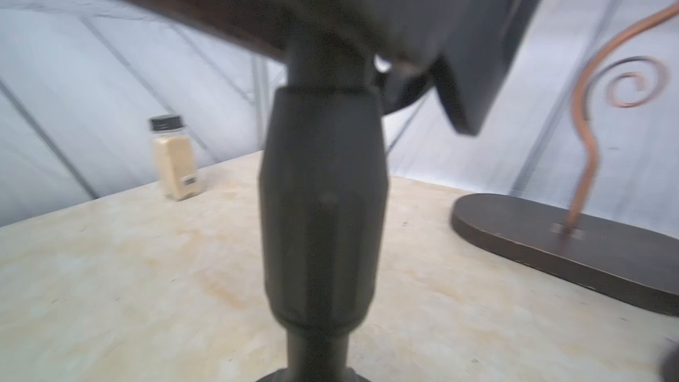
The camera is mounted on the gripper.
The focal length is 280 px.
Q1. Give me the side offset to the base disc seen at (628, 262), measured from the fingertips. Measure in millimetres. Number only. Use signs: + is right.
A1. +262

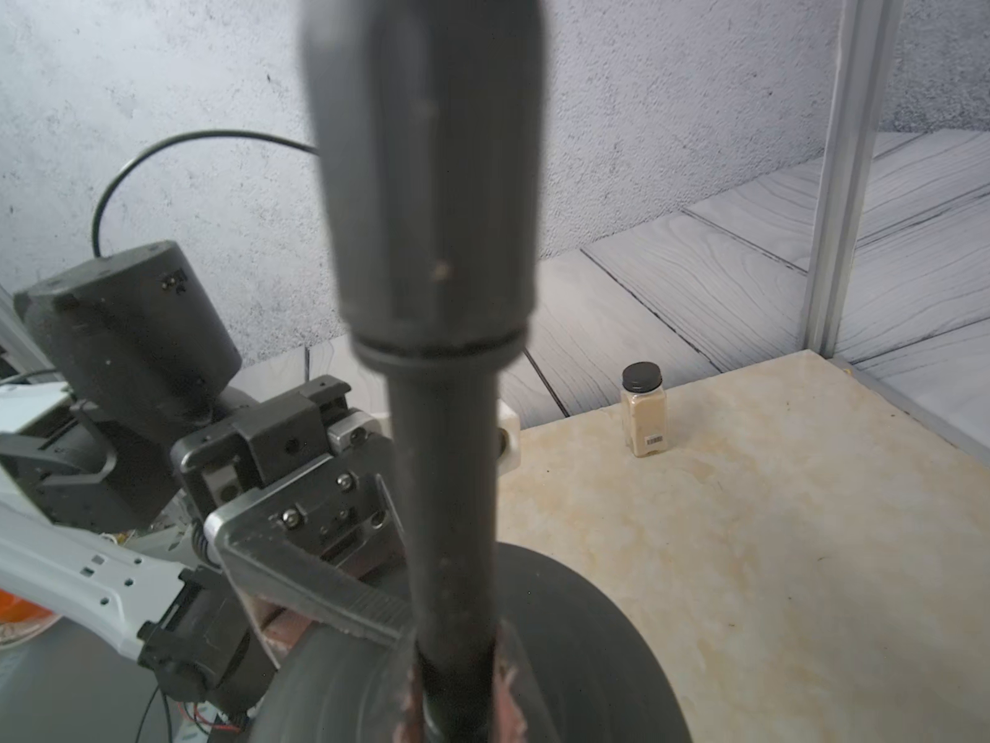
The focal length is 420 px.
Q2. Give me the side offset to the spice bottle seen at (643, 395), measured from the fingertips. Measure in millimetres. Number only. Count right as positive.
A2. +209

